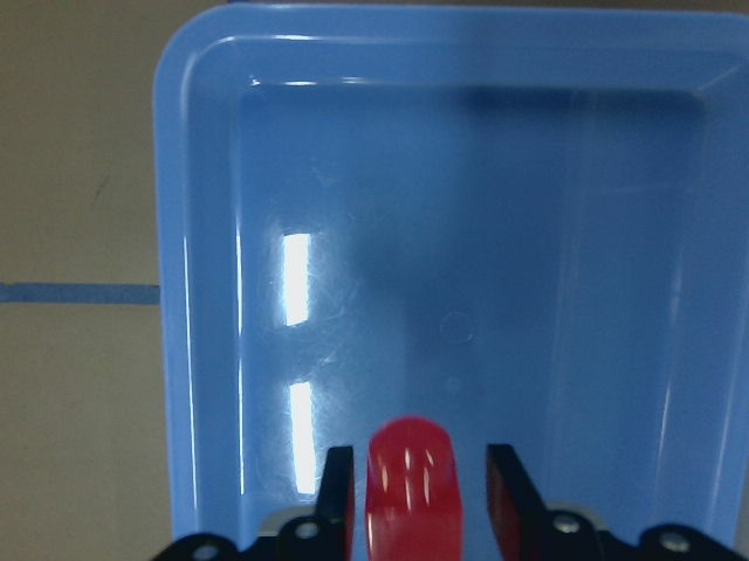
Seen from the gripper's frame, the fingertips reach the blue tray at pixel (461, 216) by moving 2.6 cm right, 7.7 cm up and 10.3 cm forward.
